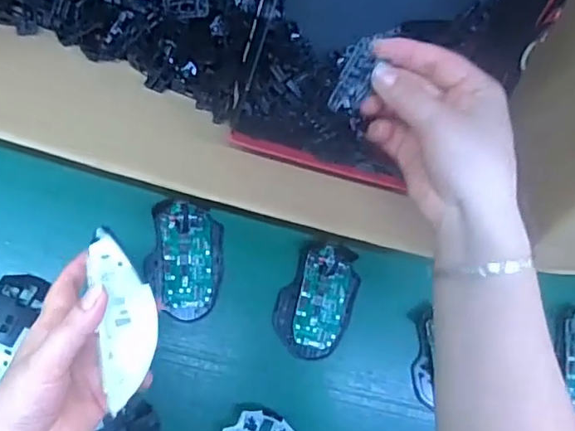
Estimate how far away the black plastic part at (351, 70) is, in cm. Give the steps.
Edge pixels: (364, 36), (344, 112)
True span ≈ 5.0 cm
Apparent span = √((364 − 344)² + (112 − 36)²) = 79 px
Focal length ≈ 550 px
Depth = focal length × true span ÷ apparent span = 550 × 5.0 ÷ 79 = 34.8 cm
